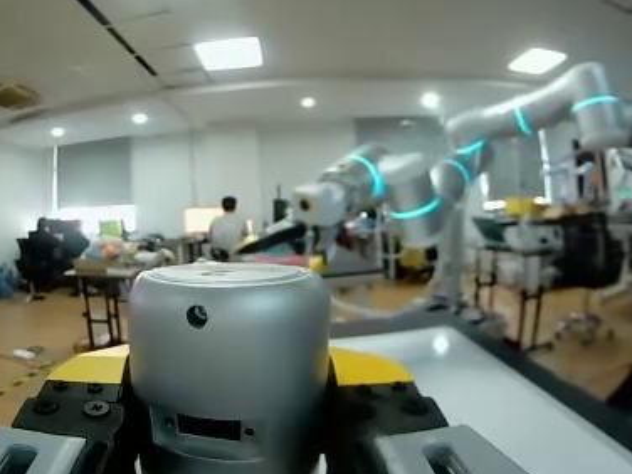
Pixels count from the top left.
> How far is the spot at <189, 106> from me, looking through this camera in cm?
405
> hey which is further back, the spot at <305, 409> or the spot at <63, 17>
spot at <63, 17>
> Does the spot at <274, 41> appear closer to the camera than the spot at <394, 125> in this picture? Reply YES or NO.
YES
> Which is nearer to the camera, would you say: the spot at <130, 173> or the spot at <185, 325>?
spot at <185, 325>
